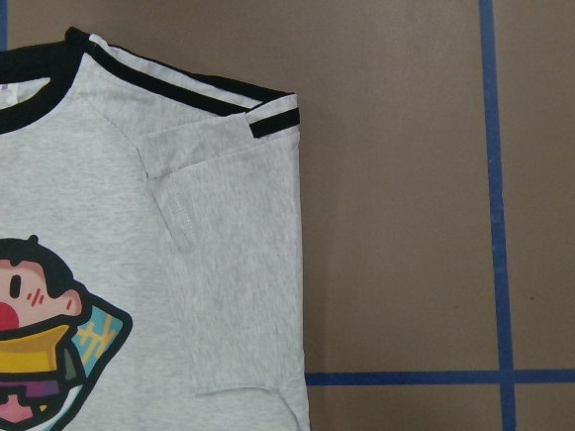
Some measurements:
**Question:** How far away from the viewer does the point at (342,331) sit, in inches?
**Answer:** 13.9 in

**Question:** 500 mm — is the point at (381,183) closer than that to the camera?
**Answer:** yep

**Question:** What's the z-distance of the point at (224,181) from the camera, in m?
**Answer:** 0.359 m

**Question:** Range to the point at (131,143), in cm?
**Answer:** 37.3 cm

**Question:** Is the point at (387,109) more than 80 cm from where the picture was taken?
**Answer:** nope

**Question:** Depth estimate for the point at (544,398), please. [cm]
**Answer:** 33.5 cm

